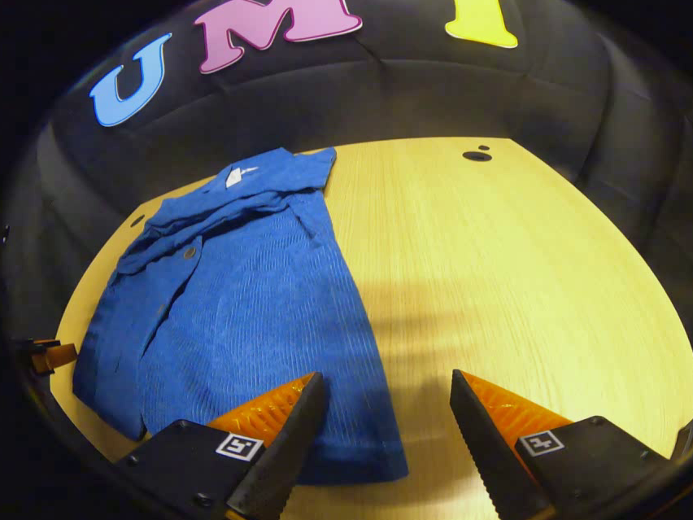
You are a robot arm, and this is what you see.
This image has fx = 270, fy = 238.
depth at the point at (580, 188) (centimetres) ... 51
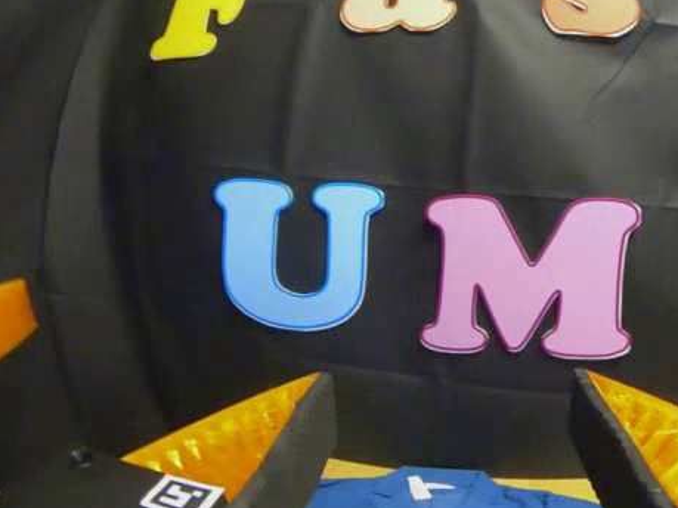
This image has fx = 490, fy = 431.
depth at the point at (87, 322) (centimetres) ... 87
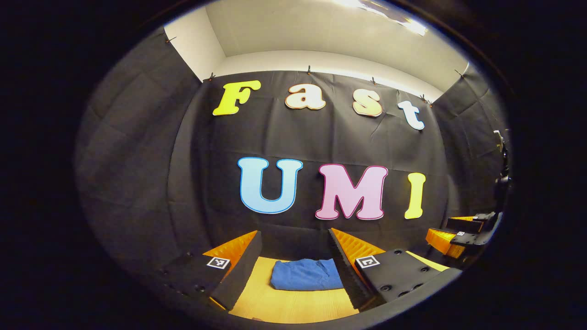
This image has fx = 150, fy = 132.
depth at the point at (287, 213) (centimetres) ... 67
